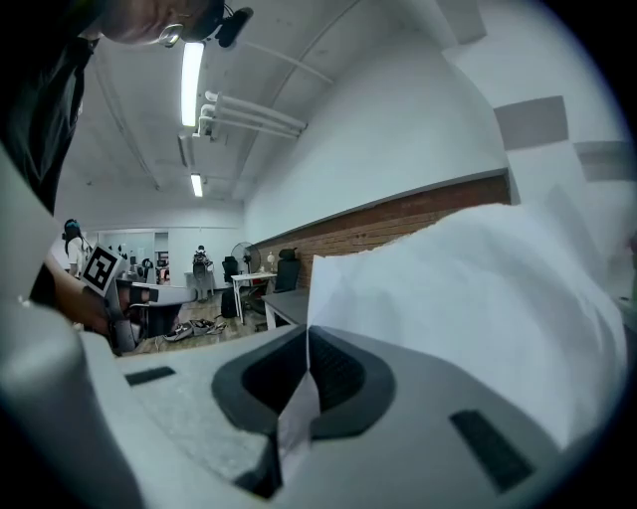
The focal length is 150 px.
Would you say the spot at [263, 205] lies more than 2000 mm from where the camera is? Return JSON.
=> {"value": true}
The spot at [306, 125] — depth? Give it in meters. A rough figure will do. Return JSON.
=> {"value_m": 1.72}
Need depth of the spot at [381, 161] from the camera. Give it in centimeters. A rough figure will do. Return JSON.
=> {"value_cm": 96}
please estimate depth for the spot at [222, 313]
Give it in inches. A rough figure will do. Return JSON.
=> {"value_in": 94}
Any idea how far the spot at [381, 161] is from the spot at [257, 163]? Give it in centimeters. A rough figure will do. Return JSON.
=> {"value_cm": 295}
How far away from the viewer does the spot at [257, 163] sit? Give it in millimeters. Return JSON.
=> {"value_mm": 2954}
